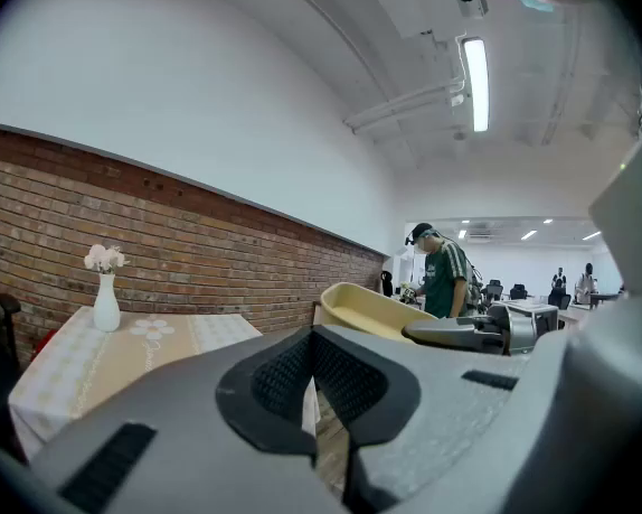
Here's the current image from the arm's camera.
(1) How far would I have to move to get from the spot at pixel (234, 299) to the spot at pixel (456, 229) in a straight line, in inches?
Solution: 157 inches
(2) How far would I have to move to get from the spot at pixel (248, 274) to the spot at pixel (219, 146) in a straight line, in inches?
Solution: 33 inches
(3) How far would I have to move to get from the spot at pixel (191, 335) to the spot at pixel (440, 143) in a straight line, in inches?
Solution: 147 inches
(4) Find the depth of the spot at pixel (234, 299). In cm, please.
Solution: 105 centimeters
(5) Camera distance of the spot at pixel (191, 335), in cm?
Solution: 55 centimeters
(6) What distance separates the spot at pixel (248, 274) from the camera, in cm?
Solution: 112 centimeters
